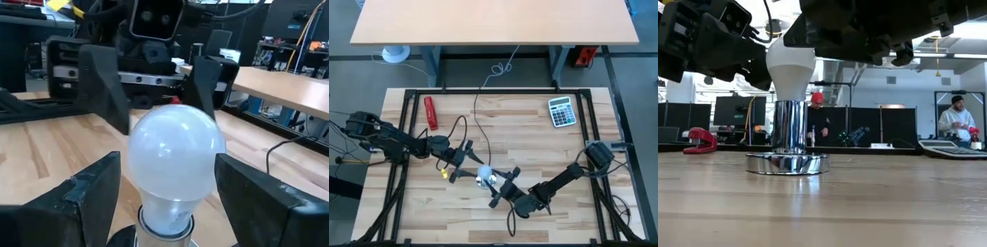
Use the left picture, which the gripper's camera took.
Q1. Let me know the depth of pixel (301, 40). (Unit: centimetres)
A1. ~247.1cm

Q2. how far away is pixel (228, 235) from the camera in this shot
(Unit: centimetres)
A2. ~24.9cm

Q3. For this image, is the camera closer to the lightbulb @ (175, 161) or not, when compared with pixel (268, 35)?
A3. yep

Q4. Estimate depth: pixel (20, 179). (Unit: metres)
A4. ~0.269m

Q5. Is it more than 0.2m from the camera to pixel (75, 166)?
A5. yep

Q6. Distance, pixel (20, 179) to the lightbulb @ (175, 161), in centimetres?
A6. ~25.0cm

